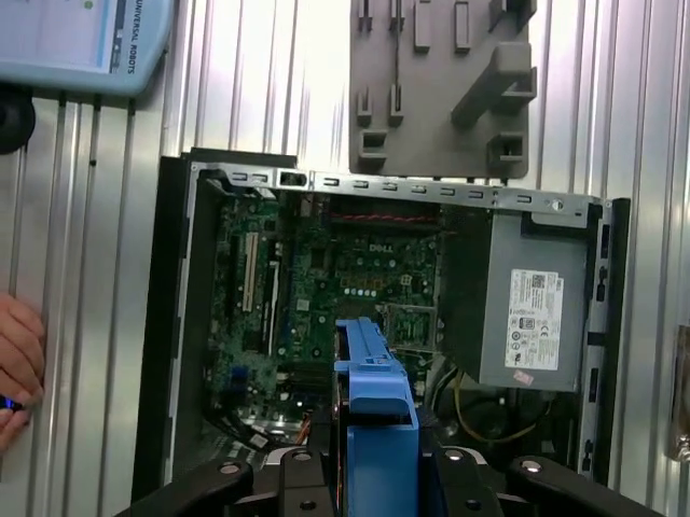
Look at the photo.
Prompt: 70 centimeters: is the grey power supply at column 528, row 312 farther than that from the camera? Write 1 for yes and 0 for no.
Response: 0

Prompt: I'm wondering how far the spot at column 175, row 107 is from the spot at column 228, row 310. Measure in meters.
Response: ~0.245 meters

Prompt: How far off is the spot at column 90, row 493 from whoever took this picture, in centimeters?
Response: ~48.6 centimeters

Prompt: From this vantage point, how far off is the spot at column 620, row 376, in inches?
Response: ~19.7 inches

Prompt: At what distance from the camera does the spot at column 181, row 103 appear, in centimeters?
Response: ~49.5 centimeters

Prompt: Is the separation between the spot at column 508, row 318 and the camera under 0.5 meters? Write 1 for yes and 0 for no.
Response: 1

